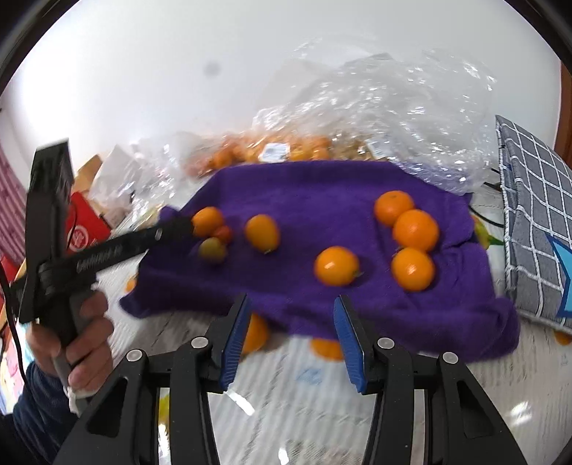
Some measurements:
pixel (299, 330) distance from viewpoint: 6.1 inches.
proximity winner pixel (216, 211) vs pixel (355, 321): Pixel (355, 321).
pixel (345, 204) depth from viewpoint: 10.2 inches.
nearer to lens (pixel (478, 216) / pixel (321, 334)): Pixel (321, 334).
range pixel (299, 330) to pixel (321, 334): 0.6 inches.
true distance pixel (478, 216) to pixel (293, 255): 9.2 inches.
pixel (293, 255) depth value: 8.6 inches.
